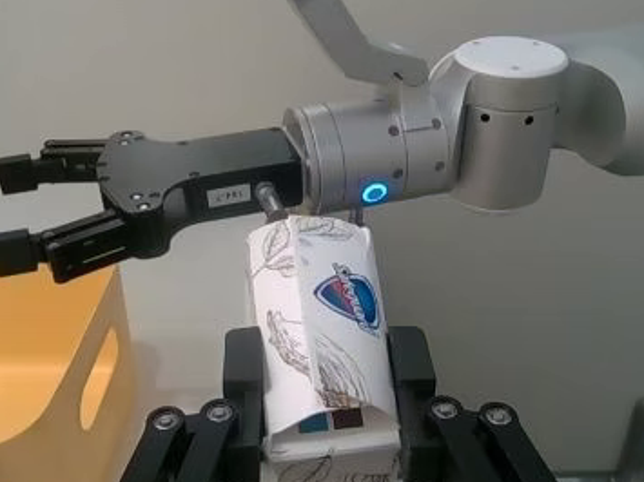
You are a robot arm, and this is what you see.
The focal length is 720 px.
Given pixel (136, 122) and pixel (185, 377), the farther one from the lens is pixel (136, 122).
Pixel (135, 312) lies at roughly 61.6 cm from the camera.
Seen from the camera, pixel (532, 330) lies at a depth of 101.7 cm.
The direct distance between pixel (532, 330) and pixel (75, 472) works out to 76.1 cm.
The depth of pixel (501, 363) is 105.1 cm.
